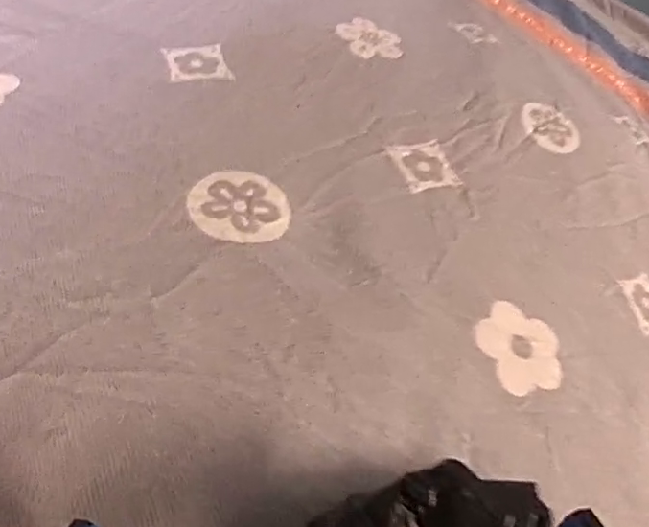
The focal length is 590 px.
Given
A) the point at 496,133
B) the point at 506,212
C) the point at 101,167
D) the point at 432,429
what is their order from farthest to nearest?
1. the point at 496,133
2. the point at 506,212
3. the point at 101,167
4. the point at 432,429

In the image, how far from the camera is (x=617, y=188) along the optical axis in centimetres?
35.8

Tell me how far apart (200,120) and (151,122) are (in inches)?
0.94

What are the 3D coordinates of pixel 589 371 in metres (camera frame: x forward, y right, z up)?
(0.250, 0.123, -0.047)

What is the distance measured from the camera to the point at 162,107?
0.880 feet

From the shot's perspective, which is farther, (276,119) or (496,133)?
(496,133)

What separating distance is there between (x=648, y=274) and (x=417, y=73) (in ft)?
0.621

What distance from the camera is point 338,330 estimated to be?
8.56 inches

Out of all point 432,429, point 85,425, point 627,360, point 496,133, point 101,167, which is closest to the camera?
point 85,425

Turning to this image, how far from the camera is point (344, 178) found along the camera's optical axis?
27.7cm

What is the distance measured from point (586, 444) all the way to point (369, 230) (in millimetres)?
132

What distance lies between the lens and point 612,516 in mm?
201

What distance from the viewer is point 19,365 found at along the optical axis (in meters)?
0.163

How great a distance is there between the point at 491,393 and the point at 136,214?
0.510ft

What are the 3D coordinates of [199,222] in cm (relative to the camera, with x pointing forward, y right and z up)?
(22.9, -4.9, 1.7)

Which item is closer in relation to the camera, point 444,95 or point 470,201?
point 470,201

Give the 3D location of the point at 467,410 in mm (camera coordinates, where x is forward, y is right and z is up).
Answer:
(212, 54, -54)

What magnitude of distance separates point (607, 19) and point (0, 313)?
0.706 meters

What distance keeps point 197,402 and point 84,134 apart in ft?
0.448

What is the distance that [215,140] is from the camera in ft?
0.871

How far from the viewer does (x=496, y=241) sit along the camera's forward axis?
284mm

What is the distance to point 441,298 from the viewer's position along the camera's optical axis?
0.809ft

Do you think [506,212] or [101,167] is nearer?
[101,167]
